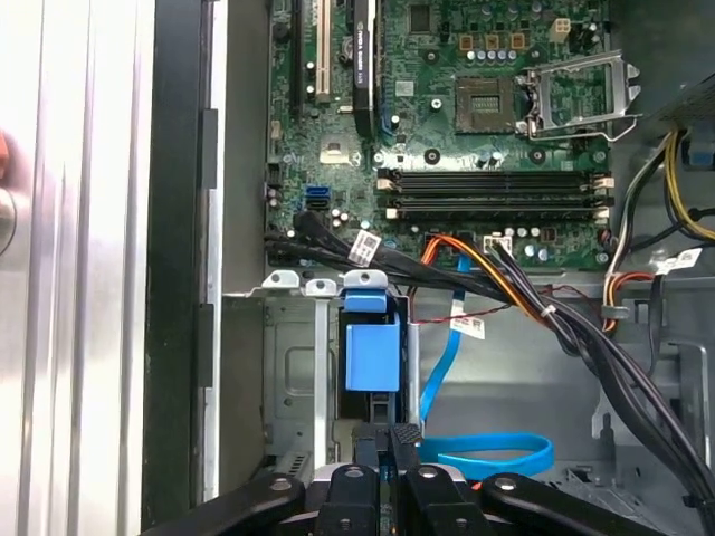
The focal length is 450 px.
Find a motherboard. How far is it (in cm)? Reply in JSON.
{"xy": [406, 133], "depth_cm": 32.2}
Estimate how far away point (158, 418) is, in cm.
16.2
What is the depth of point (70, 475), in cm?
34.2
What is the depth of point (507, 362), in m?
0.326
